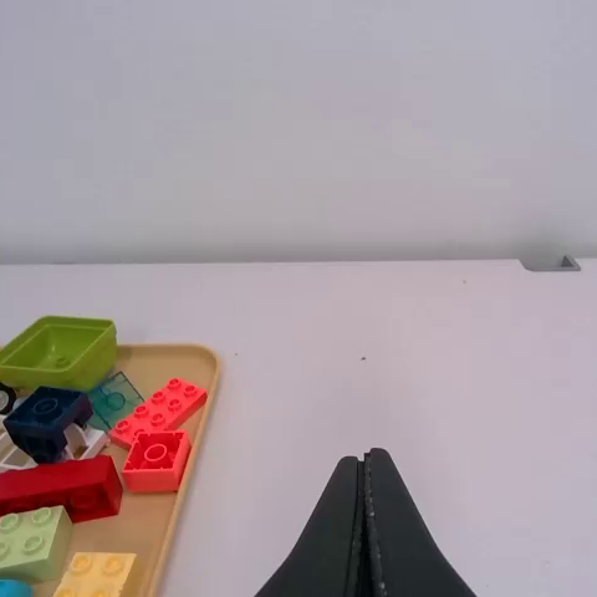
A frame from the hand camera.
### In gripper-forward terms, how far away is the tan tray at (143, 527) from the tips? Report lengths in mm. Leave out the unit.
124

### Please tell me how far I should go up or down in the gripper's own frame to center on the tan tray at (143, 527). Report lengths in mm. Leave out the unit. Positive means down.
169

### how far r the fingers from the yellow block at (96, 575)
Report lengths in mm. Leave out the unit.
220

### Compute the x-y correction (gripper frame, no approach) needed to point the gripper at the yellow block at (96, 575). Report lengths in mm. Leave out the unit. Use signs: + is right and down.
[-133, 154]

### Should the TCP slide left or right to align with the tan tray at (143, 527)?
left

